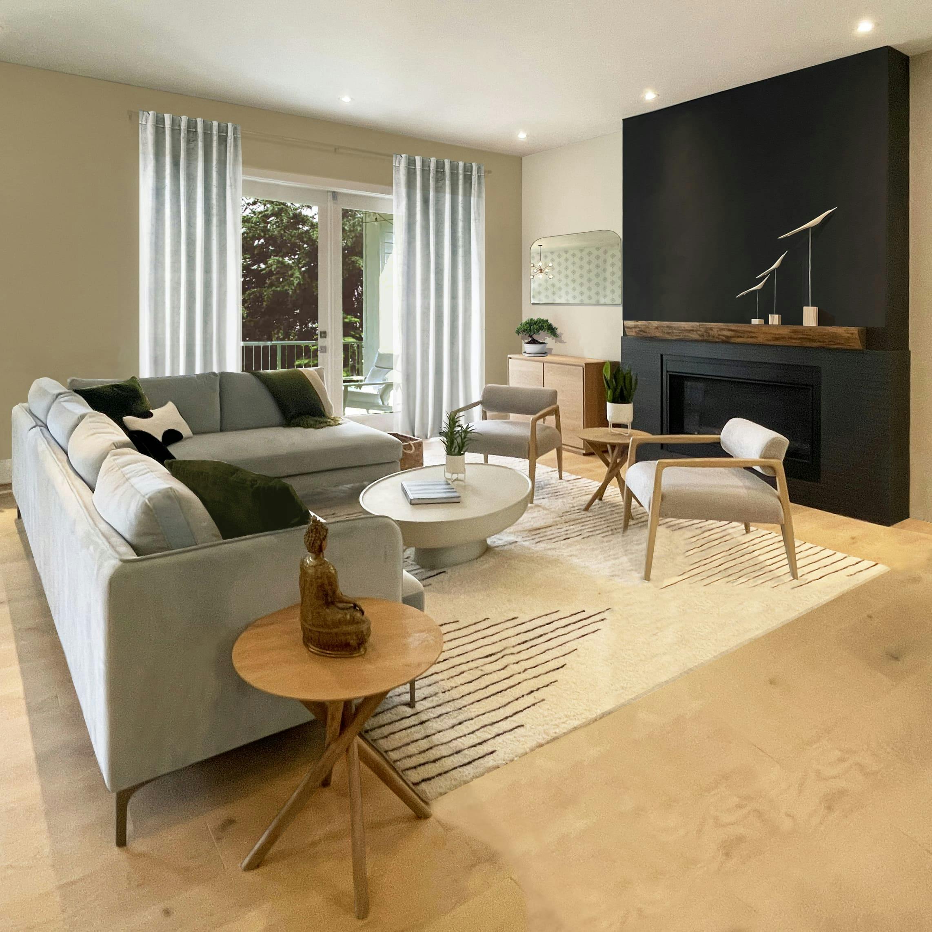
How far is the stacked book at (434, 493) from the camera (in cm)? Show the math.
Edges: (403, 492), (457, 491)
Actual size ≈ 24.5 cm
Size in pixels = √((457 − 403)² + (492 − 491)²) = 54 px
Focal length ≈ 750 px
Depth = focal length × actual size / size in pixels = 750 × 24.5 / 54 = 340.3 cm
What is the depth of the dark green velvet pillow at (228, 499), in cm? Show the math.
Edges: (165, 467), (309, 511)
Actual size ≈ 38.1 cm
Size in pixels = √((309 − 165)² + (511 − 467)²) = 151 px
Depth = focal length × actual size / size in pixels = 750 × 38.1 / 151 = 189.2 cm
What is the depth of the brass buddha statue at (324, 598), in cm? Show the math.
Edges: (315, 515), (332, 656)
Actual size ≈ 30.1 cm
Size in pixels = √((332 − 315)² + (656 − 515)²) = 142 px
Depth = focal length × actual size / size in pixels = 750 × 30.1 / 142 = 159.0 cm
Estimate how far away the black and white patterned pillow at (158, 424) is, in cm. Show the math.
Edges: (128, 429), (179, 412)
Actual size ≈ 30.1 cm
Size in pixels = √((179 − 128)² + (429 − 412)²) = 54 px
Depth = focal length × actual size / size in pixels = 750 × 30.1 / 54 = 418.1 cm
